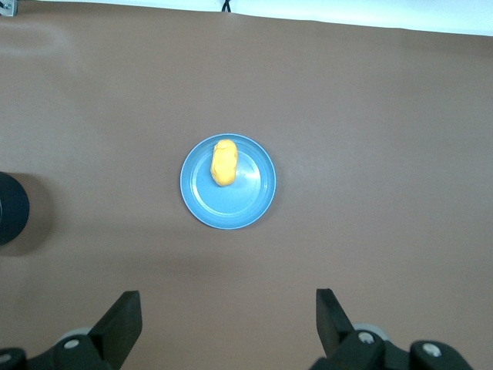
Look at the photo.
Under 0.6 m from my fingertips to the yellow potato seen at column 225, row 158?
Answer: Yes
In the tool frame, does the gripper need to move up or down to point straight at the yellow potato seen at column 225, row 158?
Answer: Up
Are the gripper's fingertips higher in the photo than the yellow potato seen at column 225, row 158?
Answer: No
